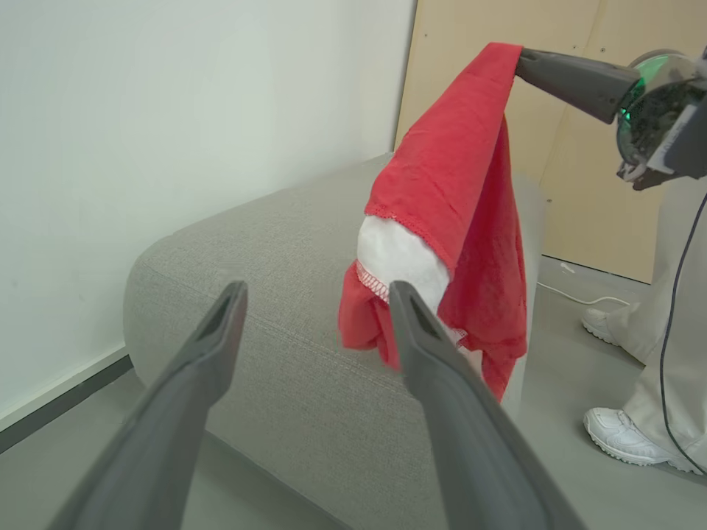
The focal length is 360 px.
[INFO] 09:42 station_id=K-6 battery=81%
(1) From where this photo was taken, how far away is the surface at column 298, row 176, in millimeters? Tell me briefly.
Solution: Somewhere near 1058 mm.
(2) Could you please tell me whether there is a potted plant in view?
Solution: No, there isn't one.
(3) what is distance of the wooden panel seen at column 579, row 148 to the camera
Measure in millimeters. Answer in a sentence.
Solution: The camera is 1414 mm from the wooden panel seen at column 579, row 148.
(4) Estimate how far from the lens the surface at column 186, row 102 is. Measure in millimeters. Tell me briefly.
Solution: Approximately 648 mm.
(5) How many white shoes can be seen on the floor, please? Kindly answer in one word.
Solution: Two
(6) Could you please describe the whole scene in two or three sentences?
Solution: A gripper at the upper right holds up a red and white piece of fabric in front of a grey upholstered piece of furniture, while another gripper's two fingers reach in from the bottom of the view. Behind them are a white wall and beige panels. On the right, part of a person in light trousers and white shoes can be seen standing on a grey floor.
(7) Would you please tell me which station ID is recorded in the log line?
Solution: The recorded station ID is K-6.
